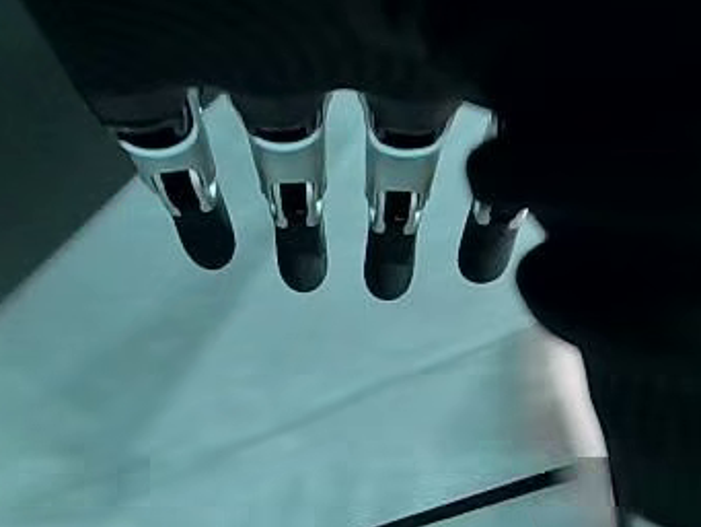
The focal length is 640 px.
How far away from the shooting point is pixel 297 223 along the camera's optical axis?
0.183 m

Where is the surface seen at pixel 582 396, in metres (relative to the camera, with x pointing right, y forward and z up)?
(0.096, 0.259, -0.055)

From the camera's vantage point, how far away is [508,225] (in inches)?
6.34

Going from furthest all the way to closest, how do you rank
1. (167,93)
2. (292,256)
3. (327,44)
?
(292,256) > (167,93) > (327,44)

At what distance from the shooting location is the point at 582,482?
0.826 ft

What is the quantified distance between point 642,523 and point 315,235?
129 mm

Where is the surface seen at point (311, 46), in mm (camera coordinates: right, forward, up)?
(-5, 82, 25)

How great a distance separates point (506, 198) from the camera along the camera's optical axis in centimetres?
7.5

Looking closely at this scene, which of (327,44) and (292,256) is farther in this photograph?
(292,256)

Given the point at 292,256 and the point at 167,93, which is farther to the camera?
the point at 292,256

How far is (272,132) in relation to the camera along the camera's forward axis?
0.502 feet

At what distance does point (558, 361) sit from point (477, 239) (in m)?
0.119

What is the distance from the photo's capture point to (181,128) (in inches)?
5.43

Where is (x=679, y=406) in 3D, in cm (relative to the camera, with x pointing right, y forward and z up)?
(3.3, 6.2, -1.4)

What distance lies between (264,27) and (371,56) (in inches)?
0.50

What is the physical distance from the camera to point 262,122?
143 mm

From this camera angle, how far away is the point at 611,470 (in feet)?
0.249

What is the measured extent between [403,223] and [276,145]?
0.040 meters

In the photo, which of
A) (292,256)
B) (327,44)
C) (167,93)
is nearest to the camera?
(327,44)

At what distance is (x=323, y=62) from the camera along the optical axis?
0.280 feet

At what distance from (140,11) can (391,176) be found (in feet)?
0.275
